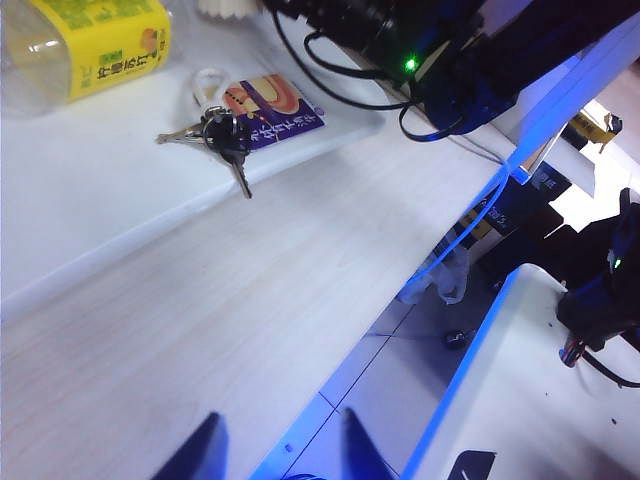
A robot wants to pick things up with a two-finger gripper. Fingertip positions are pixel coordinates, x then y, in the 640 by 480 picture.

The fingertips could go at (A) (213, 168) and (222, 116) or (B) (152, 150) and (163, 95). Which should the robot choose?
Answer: A

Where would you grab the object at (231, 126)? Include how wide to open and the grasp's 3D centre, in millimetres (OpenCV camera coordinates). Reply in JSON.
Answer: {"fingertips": [[164, 116], [276, 165]], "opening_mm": 88, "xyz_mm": [-80, -75, 342]}

